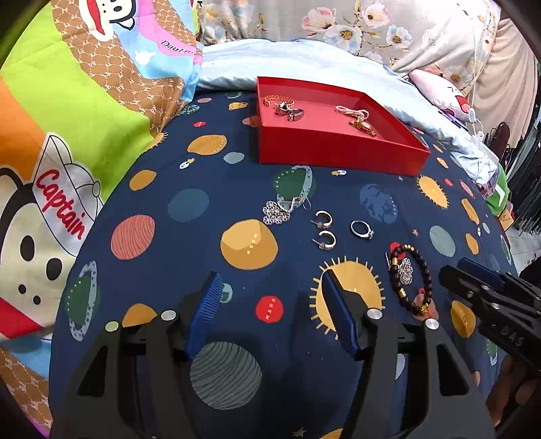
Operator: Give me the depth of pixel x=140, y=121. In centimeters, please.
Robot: 22.6 cm
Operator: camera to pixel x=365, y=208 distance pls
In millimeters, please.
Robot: 205 mm
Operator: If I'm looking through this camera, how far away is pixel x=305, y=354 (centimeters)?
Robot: 11.7 cm
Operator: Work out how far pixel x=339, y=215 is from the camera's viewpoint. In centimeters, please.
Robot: 19.5 cm
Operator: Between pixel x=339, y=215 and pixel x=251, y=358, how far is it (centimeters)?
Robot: 14.8 cm
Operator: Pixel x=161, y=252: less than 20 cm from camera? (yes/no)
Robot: Yes
